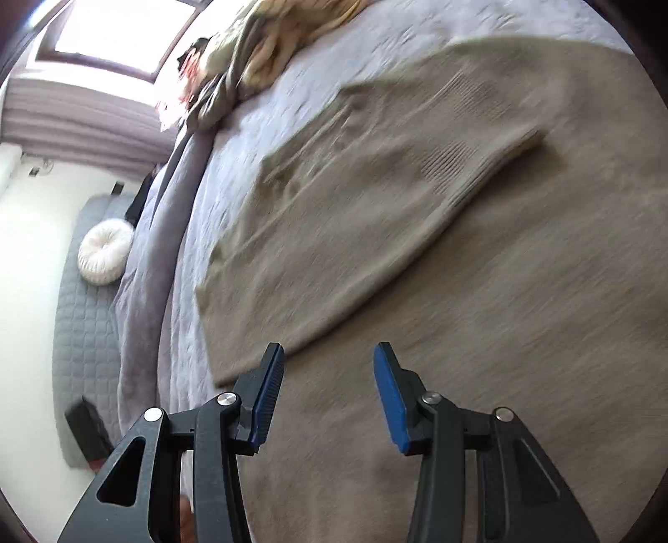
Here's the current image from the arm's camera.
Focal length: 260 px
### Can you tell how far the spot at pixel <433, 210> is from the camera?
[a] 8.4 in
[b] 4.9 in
b

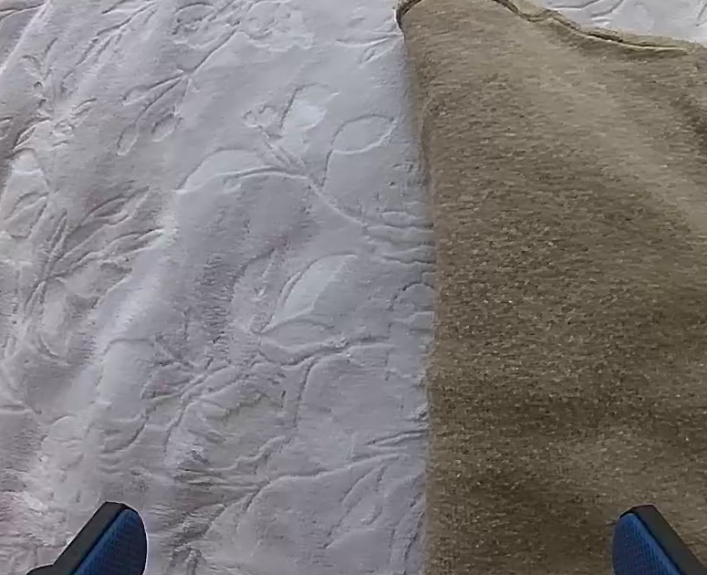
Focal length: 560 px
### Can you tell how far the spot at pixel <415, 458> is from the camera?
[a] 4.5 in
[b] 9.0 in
b

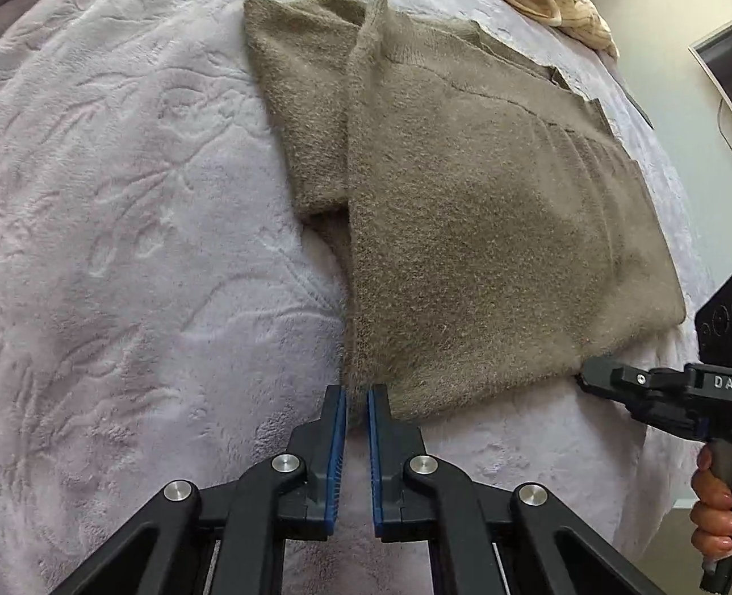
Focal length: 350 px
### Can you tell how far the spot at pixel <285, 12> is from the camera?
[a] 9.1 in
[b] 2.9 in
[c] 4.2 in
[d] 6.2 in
d

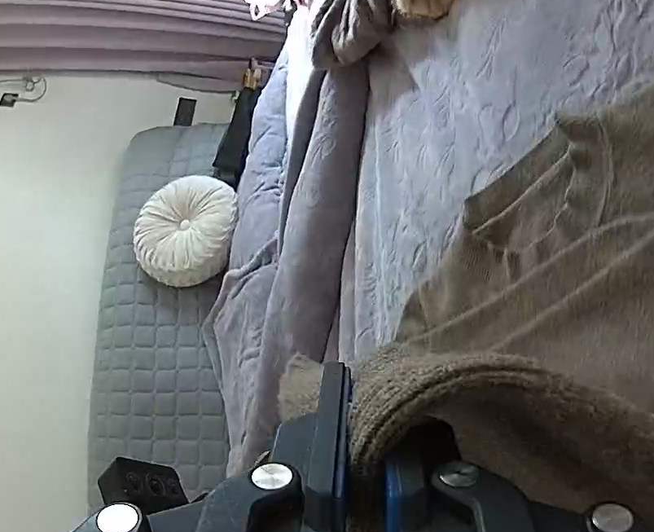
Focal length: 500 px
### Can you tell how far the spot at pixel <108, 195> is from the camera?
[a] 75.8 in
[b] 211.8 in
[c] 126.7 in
a

